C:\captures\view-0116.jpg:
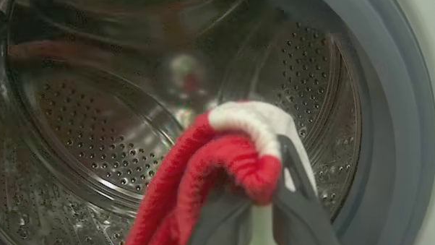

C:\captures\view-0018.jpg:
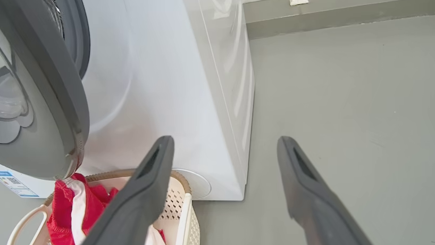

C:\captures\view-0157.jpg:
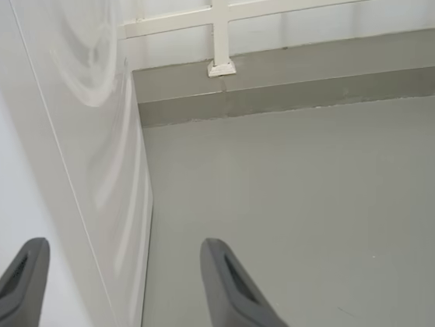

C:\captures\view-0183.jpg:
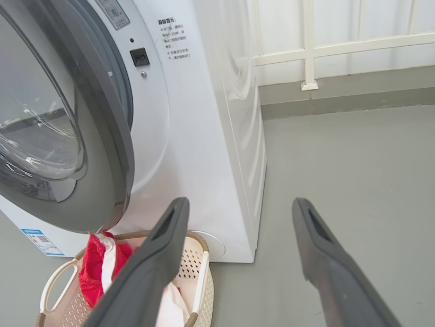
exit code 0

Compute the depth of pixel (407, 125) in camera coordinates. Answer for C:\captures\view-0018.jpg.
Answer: approximately 0.563 metres
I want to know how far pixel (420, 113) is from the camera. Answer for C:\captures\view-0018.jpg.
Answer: approximately 0.574 metres
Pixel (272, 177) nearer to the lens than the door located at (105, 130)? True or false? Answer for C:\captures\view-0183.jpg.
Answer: false
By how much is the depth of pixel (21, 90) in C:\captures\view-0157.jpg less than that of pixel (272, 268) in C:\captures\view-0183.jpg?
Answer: 0.348 metres
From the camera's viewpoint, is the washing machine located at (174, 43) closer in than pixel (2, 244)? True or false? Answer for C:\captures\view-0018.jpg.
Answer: true
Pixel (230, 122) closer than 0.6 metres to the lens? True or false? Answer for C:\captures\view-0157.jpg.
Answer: false
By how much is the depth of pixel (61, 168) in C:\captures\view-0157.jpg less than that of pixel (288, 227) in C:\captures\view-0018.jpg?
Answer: 0.212 metres
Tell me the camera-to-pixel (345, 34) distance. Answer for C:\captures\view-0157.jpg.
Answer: approximately 1.170 metres
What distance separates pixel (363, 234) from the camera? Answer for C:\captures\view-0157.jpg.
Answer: approximately 0.661 metres
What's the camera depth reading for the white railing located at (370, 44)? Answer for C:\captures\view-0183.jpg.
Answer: approximately 0.996 metres
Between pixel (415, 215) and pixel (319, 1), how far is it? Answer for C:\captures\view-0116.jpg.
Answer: approximately 0.136 metres
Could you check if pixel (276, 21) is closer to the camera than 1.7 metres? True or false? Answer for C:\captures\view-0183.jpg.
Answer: true
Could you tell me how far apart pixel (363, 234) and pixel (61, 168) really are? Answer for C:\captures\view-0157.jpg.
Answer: approximately 0.528 metres
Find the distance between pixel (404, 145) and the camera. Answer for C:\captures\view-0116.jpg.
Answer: approximately 0.177 metres
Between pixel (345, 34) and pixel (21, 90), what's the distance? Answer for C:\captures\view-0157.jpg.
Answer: approximately 1.103 metres
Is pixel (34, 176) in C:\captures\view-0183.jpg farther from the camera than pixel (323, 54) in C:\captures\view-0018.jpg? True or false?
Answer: false
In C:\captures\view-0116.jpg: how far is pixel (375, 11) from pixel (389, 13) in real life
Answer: approximately 0.007 metres
